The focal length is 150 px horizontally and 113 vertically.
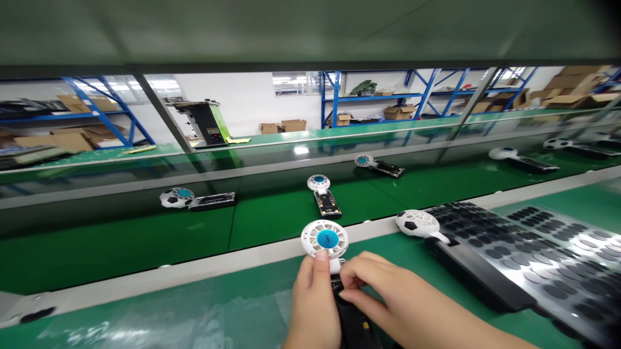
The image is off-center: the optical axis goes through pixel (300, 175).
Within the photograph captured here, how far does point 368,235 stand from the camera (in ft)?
0.958

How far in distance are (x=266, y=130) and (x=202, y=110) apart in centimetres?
191.9

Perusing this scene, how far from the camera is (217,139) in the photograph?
94.6cm

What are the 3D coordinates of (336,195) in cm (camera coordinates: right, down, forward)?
(10.5, 7.5, 44.0)

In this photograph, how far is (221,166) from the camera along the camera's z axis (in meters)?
1.080

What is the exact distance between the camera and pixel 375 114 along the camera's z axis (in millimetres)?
3337

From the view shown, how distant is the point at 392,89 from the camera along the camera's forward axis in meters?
3.063

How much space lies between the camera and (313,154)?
4.283 meters

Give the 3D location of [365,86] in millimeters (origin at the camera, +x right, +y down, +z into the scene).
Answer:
(1237, -2260, 2912)

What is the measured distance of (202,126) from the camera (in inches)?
34.81

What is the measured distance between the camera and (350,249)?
0.268m

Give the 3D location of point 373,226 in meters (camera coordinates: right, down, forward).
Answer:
(0.151, 0.142, 0.317)

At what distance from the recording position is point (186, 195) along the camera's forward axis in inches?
14.45
